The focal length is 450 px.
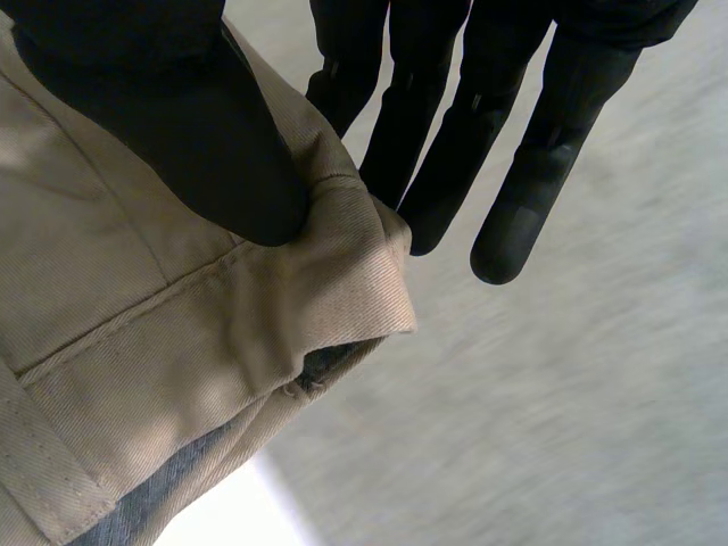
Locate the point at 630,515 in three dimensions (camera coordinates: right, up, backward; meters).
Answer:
(0.336, -0.306, -0.551)

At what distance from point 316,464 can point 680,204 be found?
1.845ft

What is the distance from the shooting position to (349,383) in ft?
1.929

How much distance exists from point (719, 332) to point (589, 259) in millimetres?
175

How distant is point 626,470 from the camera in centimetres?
55.1

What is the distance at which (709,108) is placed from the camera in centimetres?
52.7

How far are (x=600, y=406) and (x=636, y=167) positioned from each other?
0.296 meters

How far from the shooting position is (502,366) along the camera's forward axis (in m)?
0.565

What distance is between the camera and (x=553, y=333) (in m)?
0.556

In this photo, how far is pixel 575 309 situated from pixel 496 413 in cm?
16.3

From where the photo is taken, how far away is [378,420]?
0.585 meters

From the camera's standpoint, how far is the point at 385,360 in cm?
58.2

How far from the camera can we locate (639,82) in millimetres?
535

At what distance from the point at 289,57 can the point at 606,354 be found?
1.811 feet

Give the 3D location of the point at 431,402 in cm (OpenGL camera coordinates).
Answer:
(9.2, -17.1, -57.6)

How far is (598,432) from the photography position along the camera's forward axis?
0.553m

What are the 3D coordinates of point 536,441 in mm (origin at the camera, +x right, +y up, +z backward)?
(222, -218, -563)

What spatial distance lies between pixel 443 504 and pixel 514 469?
103 mm
